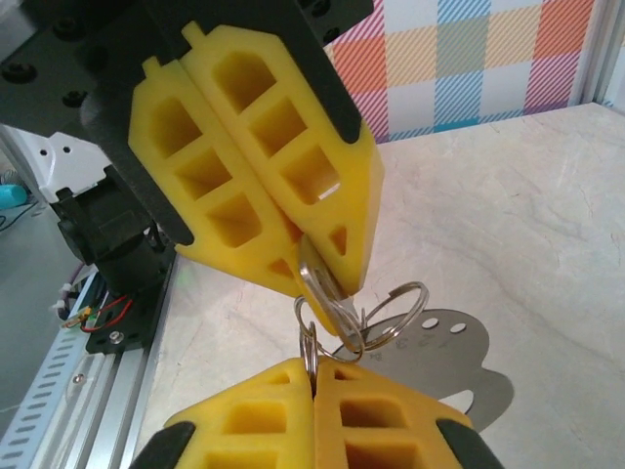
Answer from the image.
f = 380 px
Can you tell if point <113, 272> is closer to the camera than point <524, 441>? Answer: no
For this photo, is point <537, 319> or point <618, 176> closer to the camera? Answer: point <537, 319>
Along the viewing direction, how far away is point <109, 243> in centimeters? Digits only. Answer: 38.0
